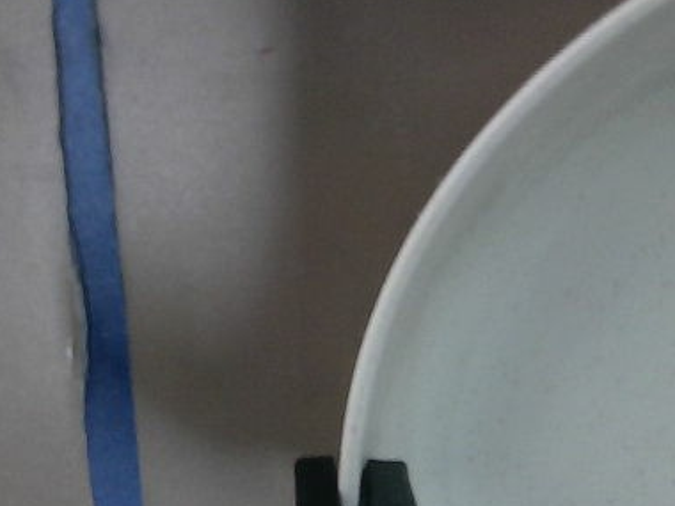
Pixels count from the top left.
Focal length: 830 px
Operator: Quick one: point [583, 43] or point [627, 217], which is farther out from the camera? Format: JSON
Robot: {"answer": "point [627, 217]"}
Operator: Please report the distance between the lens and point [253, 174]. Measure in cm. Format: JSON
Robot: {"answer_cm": 15.5}
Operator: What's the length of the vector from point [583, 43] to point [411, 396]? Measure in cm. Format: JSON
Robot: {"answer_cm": 6.9}
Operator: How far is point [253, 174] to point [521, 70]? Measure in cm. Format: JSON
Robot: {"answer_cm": 5.2}
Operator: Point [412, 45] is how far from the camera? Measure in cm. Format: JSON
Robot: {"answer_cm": 15.1}
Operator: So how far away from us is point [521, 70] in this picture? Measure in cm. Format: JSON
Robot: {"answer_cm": 15.5}
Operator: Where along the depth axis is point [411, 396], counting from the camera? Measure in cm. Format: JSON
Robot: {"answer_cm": 15.9}
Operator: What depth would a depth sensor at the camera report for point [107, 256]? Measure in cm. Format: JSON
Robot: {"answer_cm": 15.5}
